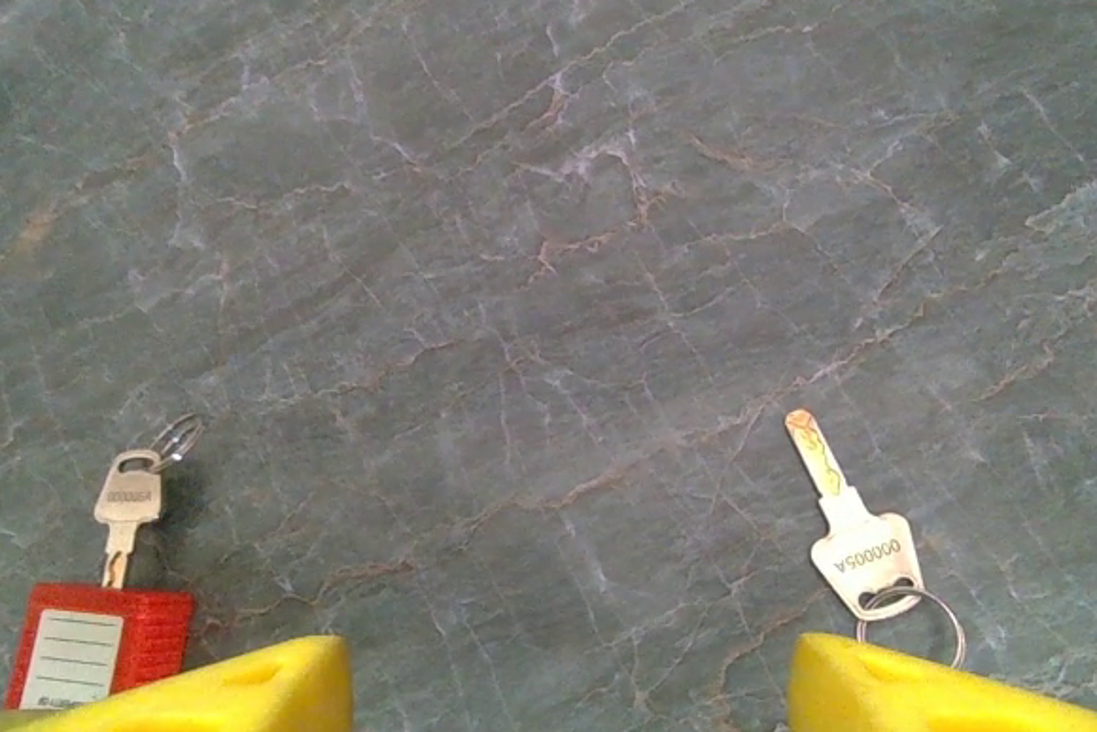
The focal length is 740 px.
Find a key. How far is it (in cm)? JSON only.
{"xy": [129, 502], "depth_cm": 21.3}
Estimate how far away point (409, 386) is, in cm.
21.5
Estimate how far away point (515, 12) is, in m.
0.241
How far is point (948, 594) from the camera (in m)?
0.171
